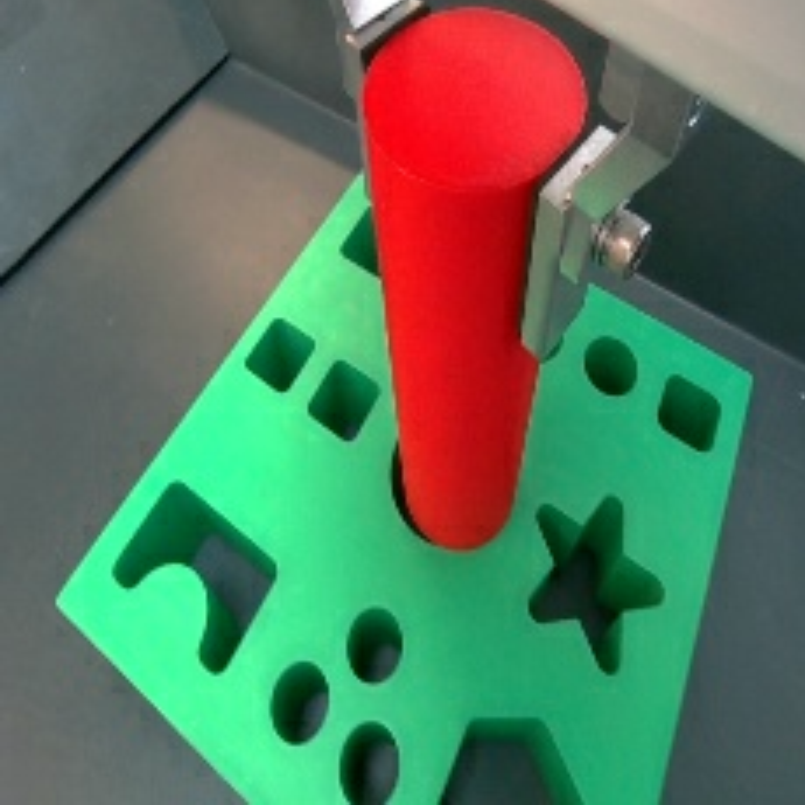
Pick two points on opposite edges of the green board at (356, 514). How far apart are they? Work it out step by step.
True span ≈ 22.9 cm
Edges: (176, 434), (687, 663)
Span in the image = √((687 − 176)² + (663 − 434)²) = 560 px
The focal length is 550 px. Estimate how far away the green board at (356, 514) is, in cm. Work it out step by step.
Depth = focal length × true span / span in the image = 550 × 22.9 / 560 = 22.5 cm
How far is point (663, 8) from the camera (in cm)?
7.1
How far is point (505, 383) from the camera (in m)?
0.155
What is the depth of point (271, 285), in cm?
35.0
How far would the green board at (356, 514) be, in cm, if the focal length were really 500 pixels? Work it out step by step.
Depth = focal length × true span / span in the image = 500 × 22.9 / 560 = 20.4 cm
